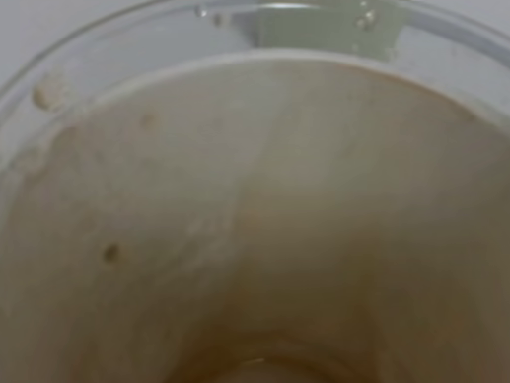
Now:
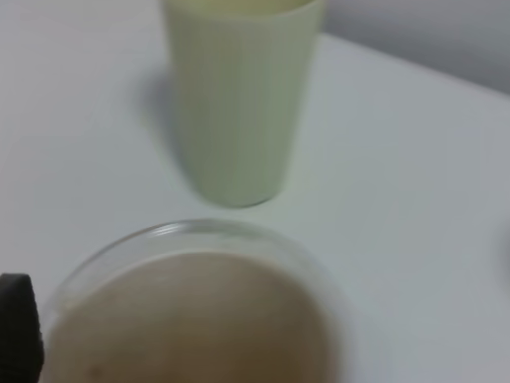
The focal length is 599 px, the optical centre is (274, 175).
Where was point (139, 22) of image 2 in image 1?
out of view
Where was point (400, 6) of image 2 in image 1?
out of view
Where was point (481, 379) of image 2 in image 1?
out of view
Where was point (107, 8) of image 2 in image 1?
out of view
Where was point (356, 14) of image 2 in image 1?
out of view
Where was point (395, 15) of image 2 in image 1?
out of view
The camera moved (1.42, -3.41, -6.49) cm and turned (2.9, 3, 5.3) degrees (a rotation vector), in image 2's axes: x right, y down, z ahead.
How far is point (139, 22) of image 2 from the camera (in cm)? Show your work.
In image 1: out of view, so can't triangulate
Depth: about 46.1 cm
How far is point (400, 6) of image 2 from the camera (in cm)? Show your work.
In image 1: out of view, so can't triangulate
Depth: about 49.1 cm
